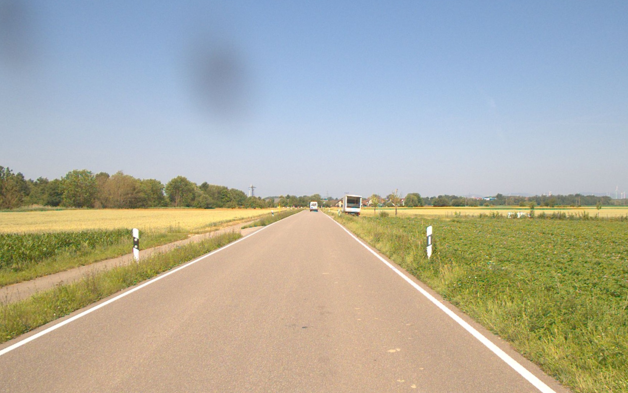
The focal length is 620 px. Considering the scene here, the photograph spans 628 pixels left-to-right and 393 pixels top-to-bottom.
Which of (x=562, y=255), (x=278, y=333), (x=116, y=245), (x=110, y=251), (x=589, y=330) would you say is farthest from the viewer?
(x=116, y=245)

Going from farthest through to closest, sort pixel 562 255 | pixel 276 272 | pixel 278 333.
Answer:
1. pixel 562 255
2. pixel 276 272
3. pixel 278 333

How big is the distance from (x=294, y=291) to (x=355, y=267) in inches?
179

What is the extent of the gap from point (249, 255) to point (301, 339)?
12.7 m

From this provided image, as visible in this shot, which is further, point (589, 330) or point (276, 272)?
point (276, 272)

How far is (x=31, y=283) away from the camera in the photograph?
16456 mm

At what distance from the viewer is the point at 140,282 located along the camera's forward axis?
13184 mm

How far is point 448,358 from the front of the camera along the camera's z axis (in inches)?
246

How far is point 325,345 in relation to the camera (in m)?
6.70

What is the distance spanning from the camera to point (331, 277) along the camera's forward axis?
13082 mm

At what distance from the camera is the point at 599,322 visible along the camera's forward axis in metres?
6.35

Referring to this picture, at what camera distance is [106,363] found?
20.8ft

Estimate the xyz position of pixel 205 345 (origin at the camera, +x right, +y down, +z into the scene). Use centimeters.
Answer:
(-120, 158, 687)

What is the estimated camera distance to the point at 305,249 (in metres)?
21.3

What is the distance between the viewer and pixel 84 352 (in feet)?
22.3

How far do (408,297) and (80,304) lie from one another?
17.6ft

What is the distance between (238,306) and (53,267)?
37.7 ft

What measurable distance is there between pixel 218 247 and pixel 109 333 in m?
16.1

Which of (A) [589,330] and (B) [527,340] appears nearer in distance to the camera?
(A) [589,330]

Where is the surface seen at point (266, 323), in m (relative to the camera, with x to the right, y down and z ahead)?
(-0.62, 1.56, 7.96)

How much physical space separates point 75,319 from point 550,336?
6.47 metres

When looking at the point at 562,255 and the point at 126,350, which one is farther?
the point at 562,255

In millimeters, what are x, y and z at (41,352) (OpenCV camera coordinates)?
(-2988, 1626, 6830)
